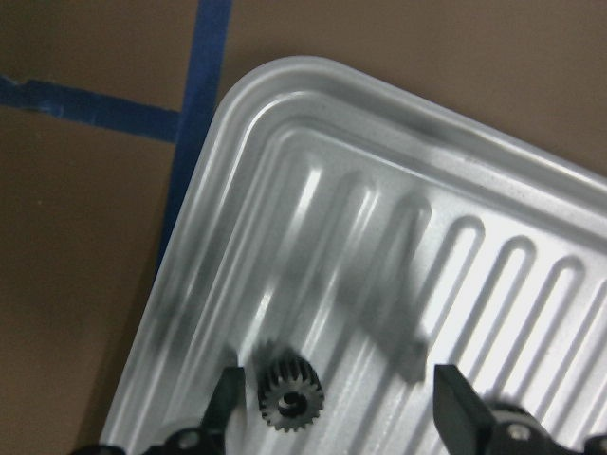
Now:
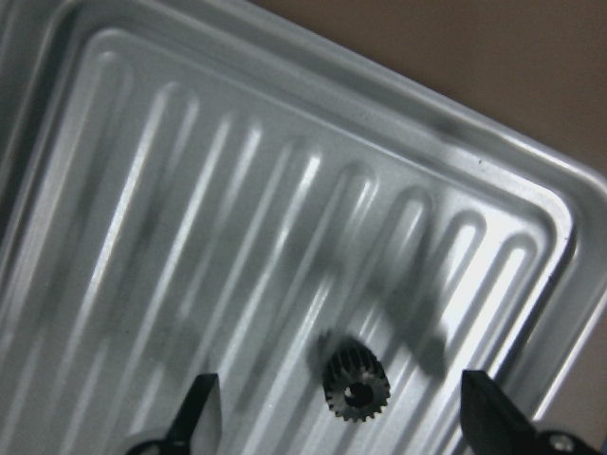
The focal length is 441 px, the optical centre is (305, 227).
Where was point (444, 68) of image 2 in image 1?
[591, 146]
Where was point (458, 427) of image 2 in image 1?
on the gripper
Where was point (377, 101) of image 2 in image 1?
[535, 180]
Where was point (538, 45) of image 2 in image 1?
out of view
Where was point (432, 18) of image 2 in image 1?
[580, 102]
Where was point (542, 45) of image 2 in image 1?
out of view
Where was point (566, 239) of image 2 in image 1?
out of view
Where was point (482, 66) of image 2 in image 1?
out of view
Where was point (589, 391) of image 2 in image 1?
out of view
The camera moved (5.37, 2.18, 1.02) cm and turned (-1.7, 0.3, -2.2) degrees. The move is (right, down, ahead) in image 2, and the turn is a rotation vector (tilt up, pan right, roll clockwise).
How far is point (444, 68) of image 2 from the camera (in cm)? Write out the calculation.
Same point in image 1: (591, 146)
Lens distortion: small
Without the rotation = (591, 146) rotated by (1.7, -0.3, 2.2) degrees = (592, 144)
Disparity in x = 592 - 444 = 148 px
Pixels from centre = 592 - 305 = 287 px
Depth = (focal length * move right - pixels from centre * move ahead) / disparity = (441 * 5.37 - 287 * 1.02) / 148 = (2368.17 - 292.74) / 148 = 2075.43 / 148 = 14.0 cm
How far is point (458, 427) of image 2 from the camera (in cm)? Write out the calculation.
Same point in image 1: it moves with the camera, so can't triangulate
Depth ~ 11.7 cm
